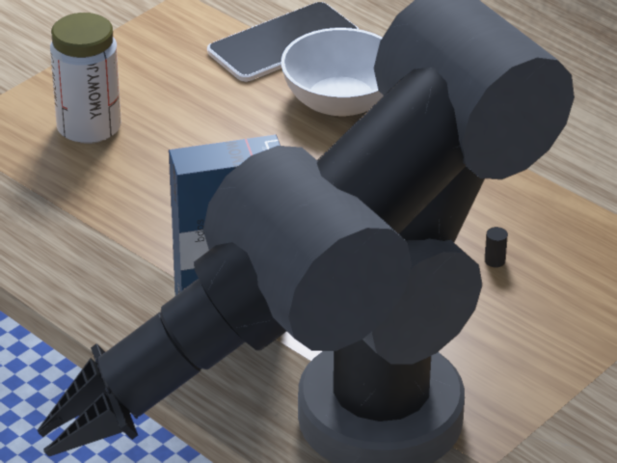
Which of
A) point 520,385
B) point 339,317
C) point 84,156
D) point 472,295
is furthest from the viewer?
point 84,156

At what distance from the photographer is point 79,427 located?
152.3cm

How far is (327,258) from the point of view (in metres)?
1.453

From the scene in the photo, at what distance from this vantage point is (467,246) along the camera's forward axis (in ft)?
6.341

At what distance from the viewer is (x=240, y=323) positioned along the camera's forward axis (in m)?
1.492

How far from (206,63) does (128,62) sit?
0.255ft

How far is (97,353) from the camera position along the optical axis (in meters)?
1.565

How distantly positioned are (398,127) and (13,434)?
5.339 feet

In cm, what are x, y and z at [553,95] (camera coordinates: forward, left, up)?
(157.3, -17.8, 9.8)

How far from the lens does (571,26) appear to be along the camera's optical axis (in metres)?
2.208

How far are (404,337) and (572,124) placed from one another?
51.6 centimetres

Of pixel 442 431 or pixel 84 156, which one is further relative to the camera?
pixel 84 156

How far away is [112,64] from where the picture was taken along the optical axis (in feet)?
6.577

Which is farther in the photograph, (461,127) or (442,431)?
(442,431)

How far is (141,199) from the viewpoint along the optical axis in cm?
198.4

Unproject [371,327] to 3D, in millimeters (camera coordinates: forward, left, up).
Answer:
(1520, -44, -67)

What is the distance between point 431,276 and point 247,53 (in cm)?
60.4
